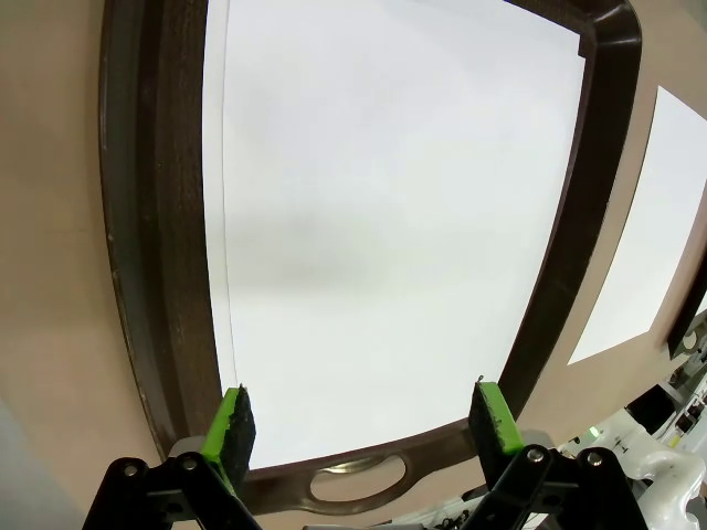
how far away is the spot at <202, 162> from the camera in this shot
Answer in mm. 158
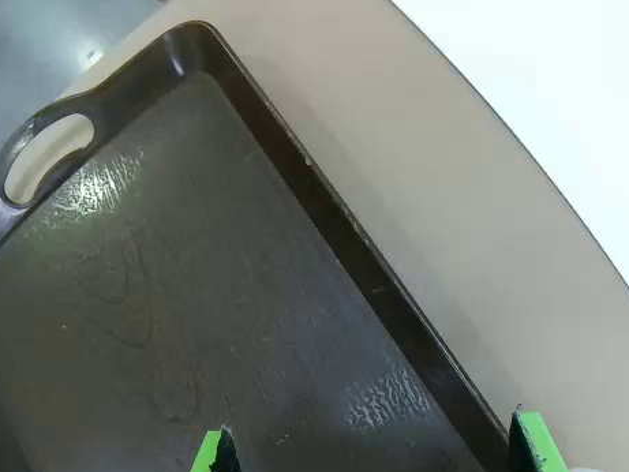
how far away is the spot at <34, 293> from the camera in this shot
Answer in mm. 294
